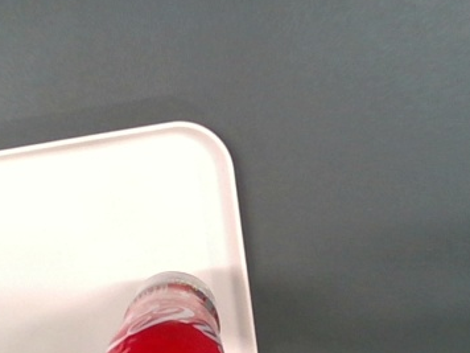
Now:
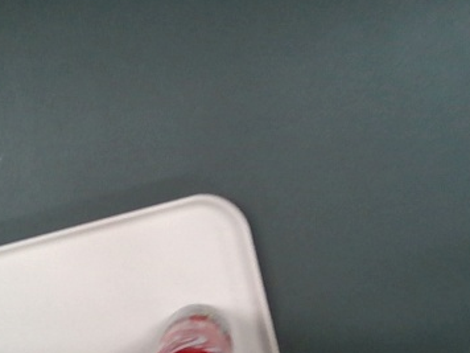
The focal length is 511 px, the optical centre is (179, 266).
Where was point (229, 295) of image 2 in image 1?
[205, 243]
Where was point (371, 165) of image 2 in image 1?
[377, 109]
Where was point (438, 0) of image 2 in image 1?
out of view
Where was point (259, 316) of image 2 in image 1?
[235, 269]
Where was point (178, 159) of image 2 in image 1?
[161, 78]
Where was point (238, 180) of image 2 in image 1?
[226, 110]
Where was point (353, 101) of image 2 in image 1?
[366, 31]
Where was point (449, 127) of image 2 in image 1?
[469, 74]
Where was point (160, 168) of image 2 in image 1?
[139, 87]
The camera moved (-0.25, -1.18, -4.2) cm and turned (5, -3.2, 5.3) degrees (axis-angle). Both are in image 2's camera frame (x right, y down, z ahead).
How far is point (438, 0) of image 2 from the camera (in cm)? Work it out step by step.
In image 1: out of view, so can't triangulate
Estimated depth ~ 35.1 cm
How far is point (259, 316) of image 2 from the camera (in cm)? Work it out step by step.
In image 1: (235, 269)
Lens distortion: small
Corrected for the turn = (235, 269) rotated by (-5, 3.2, -5.3) degrees = (266, 307)
Disparity in y = 307 - 316 = -9 px, too small to triangulate
Estimated depth ~ 38.3 cm
